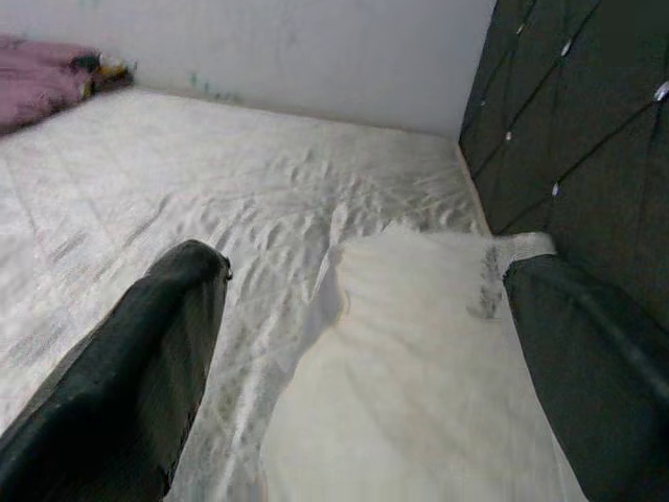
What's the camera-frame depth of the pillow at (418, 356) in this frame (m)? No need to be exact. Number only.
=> 0.36
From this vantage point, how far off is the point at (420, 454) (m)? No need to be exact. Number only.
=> 0.29
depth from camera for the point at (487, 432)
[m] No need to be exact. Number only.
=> 0.30
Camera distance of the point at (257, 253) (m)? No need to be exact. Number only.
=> 0.73
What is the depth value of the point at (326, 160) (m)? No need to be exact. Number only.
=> 1.06
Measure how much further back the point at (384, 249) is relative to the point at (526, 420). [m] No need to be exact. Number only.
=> 0.22
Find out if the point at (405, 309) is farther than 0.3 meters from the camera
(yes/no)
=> Yes
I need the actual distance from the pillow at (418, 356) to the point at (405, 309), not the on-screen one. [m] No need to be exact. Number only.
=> 0.06
